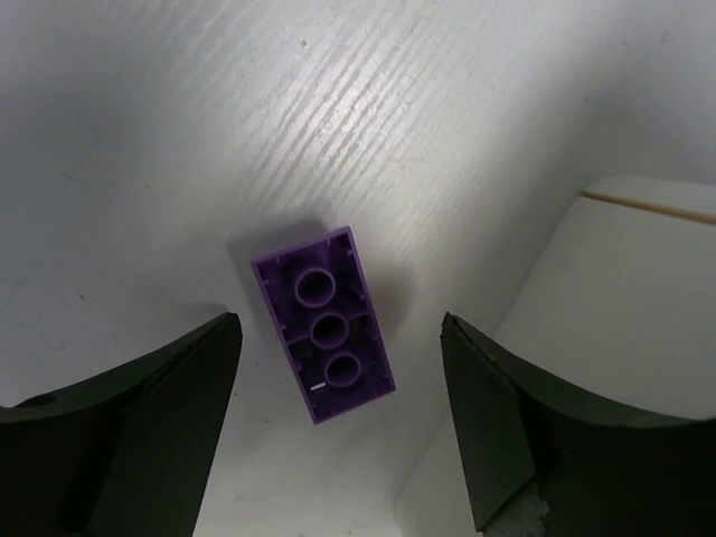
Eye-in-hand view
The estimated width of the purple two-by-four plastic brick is 3.1 centimetres.
